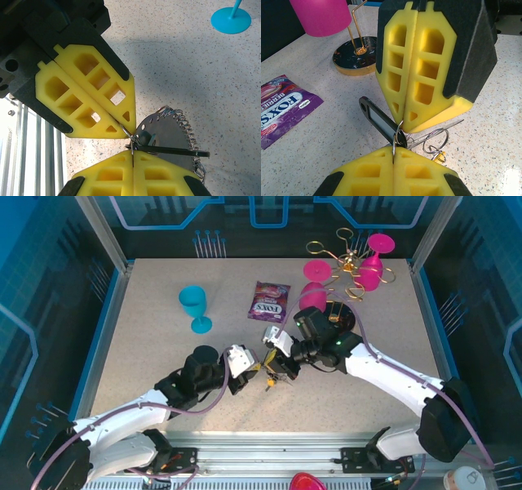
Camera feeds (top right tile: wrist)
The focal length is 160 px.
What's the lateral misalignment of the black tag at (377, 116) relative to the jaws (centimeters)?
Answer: Probably 1.1 cm to the left.
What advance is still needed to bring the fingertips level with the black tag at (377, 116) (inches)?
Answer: 0.9 in along the approach axis.
